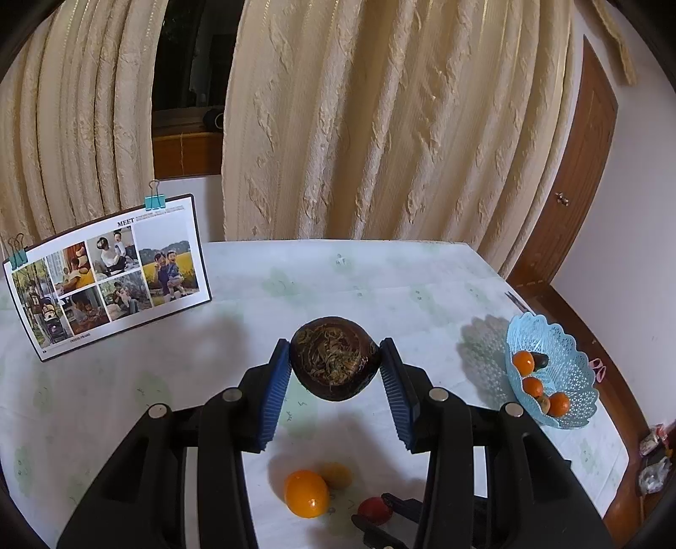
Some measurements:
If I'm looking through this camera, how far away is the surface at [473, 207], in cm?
82.0
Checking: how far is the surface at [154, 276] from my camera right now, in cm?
26.3
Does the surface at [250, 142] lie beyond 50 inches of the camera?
no
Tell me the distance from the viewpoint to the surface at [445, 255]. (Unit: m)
0.543
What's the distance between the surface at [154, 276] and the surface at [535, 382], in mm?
513
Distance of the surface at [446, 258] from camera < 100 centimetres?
yes
